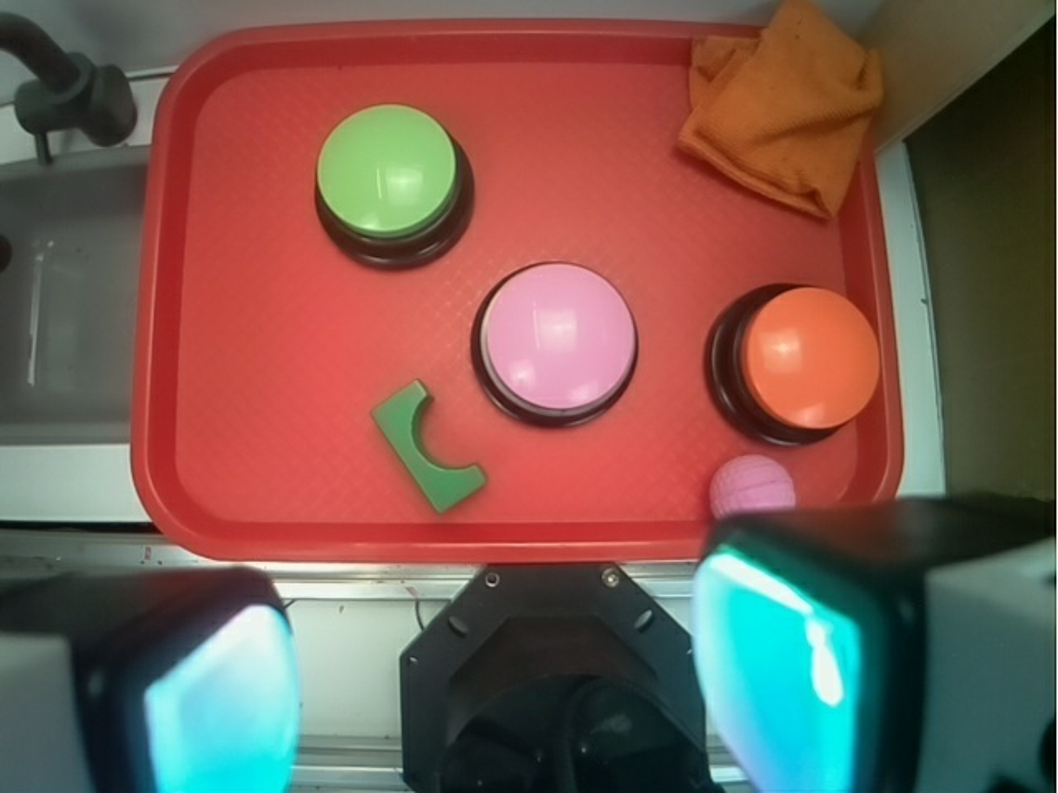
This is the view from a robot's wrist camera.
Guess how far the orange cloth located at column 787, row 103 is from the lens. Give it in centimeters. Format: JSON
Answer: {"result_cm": 27.5}
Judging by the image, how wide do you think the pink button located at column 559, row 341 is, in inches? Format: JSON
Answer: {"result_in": 3.0}
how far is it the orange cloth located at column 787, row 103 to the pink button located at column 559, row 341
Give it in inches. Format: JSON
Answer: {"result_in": 7.1}
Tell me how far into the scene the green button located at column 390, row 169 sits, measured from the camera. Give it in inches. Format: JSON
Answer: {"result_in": 10.4}
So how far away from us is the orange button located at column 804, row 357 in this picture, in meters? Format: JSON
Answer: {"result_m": 0.261}
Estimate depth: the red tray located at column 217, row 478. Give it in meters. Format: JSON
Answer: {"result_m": 0.285}
